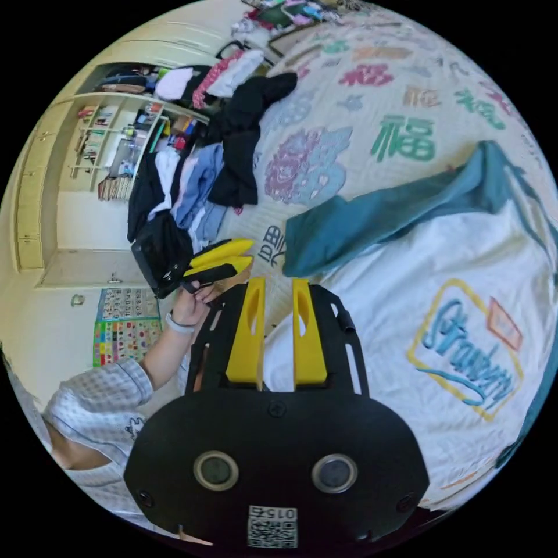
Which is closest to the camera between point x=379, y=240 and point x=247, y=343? point x=247, y=343
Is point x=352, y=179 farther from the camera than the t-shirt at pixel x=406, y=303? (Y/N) Y
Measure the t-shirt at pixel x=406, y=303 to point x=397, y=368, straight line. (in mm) 93
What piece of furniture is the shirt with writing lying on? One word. Bed
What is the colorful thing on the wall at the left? A poster chart
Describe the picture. A fisheye view shows a person using black and yellow grippers over a bed with a white and teal shirt laid out, near a pile of clothes and shelves.
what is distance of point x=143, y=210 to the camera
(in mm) 335
